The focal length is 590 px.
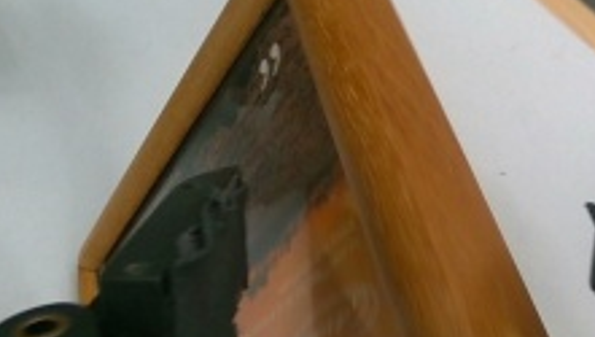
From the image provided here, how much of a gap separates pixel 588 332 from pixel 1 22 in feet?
1.083

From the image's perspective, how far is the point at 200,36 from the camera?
335mm

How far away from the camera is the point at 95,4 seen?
340mm

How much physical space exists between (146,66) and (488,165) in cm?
18.8

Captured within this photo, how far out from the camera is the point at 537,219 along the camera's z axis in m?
0.285

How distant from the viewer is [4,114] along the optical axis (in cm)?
29.2

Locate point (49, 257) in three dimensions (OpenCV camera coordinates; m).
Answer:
(-0.101, 0.037, 0.254)

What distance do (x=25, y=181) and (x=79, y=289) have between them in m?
0.060

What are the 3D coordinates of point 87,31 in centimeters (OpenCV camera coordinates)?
(-11.0, -7.3, 32.8)

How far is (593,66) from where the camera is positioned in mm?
359

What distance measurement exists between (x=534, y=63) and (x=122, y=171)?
9.80 inches

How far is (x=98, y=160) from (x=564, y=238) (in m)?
0.228

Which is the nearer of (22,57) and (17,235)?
(17,235)

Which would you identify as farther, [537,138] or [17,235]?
[537,138]

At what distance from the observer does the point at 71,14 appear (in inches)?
13.14

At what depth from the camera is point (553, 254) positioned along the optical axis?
27.4cm

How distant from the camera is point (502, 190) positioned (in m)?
0.295

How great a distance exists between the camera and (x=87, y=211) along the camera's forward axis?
0.879 feet

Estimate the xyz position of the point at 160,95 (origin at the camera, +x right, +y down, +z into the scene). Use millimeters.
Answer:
(-68, -37, 309)

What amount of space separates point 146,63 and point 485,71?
0.636 feet
